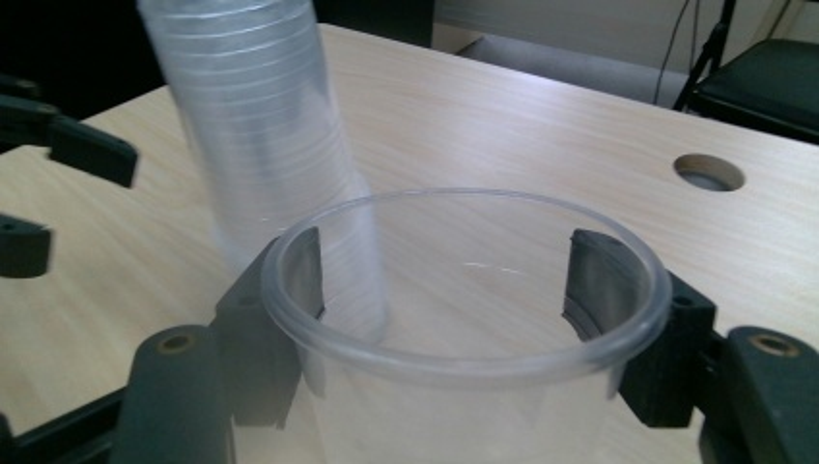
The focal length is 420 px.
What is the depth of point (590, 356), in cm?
6.3
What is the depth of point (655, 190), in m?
0.316
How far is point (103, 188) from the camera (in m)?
0.360
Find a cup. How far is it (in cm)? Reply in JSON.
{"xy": [458, 374], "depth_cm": 5.9}
